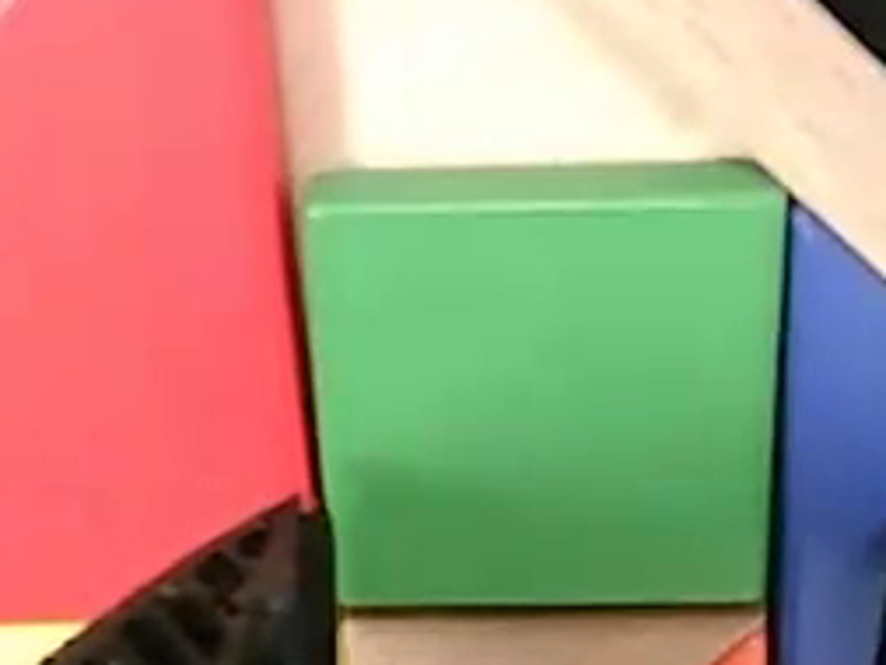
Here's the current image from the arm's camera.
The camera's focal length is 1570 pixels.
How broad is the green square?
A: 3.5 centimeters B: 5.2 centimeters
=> A
